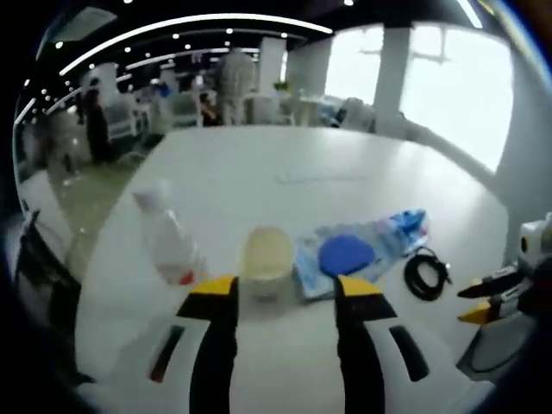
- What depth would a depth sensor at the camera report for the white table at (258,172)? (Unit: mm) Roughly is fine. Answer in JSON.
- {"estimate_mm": 494}
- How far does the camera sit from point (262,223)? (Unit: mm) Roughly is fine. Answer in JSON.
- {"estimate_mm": 338}
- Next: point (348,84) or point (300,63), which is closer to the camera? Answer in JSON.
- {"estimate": "point (348,84)"}
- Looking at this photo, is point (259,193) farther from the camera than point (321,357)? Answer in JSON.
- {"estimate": true}
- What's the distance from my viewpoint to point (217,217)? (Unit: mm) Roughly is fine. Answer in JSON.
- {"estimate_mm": 336}
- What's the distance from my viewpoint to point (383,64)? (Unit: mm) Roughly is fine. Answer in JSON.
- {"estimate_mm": 1966}
